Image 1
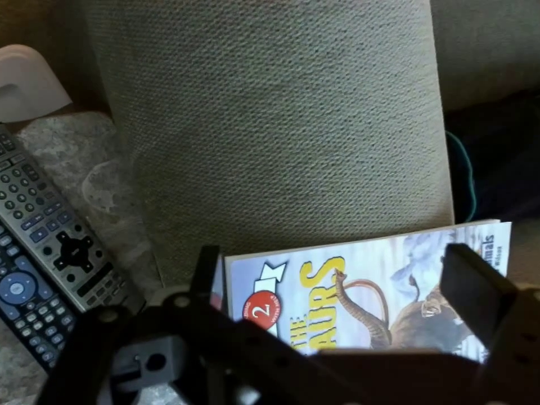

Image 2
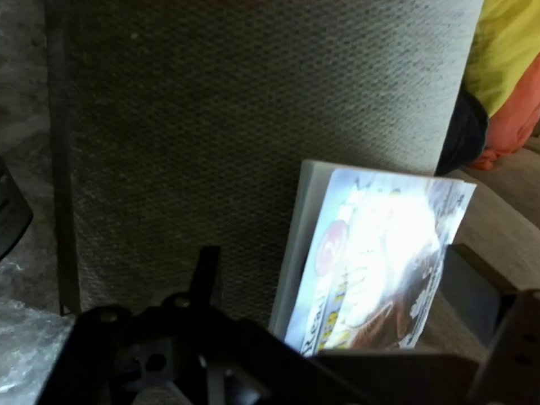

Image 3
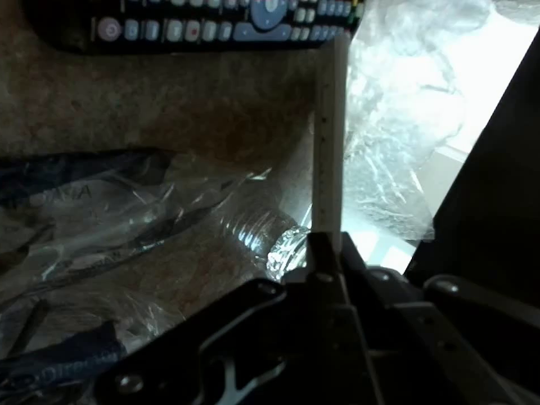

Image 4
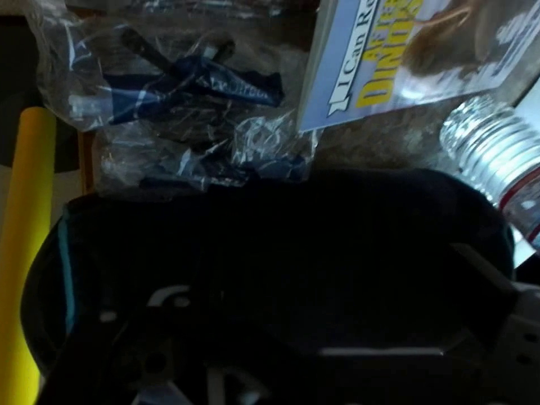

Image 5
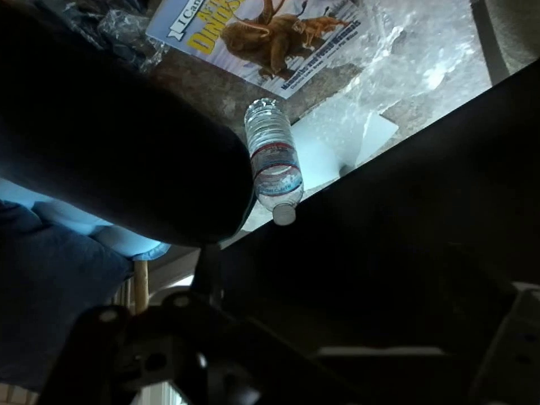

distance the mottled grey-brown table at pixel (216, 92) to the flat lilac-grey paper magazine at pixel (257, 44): 10 cm
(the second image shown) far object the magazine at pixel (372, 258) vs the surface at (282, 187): the magazine at pixel (372, 258)
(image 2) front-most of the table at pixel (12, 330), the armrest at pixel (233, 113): the armrest
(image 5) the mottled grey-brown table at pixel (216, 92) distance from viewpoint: 57 cm
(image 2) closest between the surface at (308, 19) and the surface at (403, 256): the surface at (308, 19)
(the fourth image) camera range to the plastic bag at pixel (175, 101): 22 cm
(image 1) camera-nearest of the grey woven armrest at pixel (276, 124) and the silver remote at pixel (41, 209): the grey woven armrest
